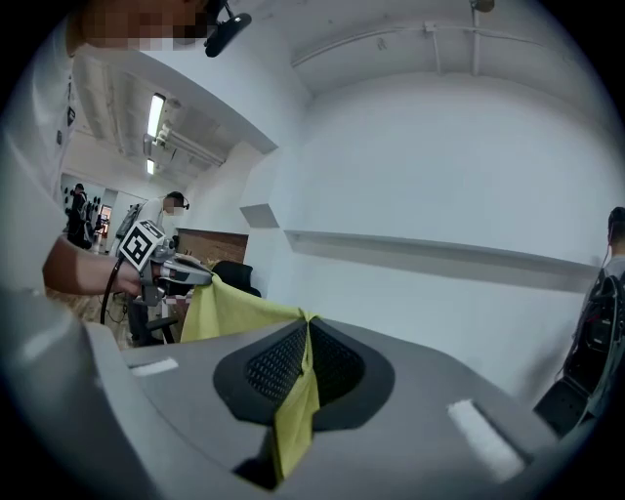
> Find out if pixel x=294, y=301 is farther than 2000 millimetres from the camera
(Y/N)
N
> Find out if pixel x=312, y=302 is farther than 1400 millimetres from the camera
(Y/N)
N
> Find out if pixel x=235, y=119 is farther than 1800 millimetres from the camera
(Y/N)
N
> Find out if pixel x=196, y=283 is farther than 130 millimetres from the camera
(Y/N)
Y
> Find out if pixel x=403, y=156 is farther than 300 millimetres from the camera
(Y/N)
Y
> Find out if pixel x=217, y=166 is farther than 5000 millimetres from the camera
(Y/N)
N
